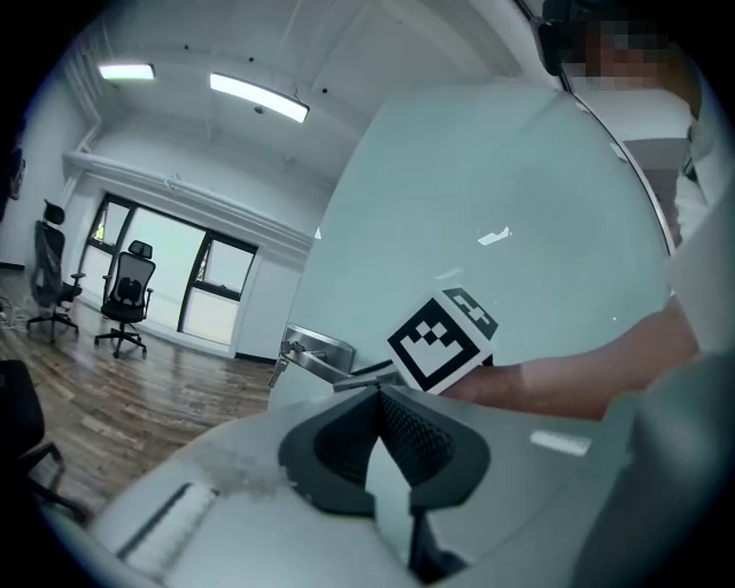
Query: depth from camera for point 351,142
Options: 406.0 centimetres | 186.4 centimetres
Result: 186.4 centimetres
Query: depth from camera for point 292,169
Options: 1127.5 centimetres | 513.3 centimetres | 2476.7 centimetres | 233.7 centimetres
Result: 233.7 centimetres
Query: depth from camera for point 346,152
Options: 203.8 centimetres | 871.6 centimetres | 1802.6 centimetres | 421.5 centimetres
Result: 203.8 centimetres
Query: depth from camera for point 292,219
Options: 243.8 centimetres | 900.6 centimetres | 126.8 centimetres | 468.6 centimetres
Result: 243.8 centimetres
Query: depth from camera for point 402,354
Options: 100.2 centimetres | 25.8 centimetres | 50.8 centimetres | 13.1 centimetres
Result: 13.1 centimetres
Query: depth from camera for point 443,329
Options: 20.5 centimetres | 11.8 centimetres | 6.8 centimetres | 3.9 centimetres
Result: 11.8 centimetres
